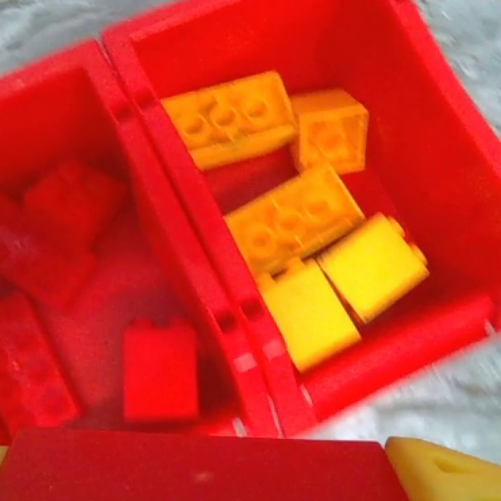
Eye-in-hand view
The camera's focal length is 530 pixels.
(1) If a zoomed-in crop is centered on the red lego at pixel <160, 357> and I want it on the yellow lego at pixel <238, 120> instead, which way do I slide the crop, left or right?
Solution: right
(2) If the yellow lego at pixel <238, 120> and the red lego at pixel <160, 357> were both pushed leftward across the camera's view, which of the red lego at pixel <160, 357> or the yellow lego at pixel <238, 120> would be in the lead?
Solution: the red lego
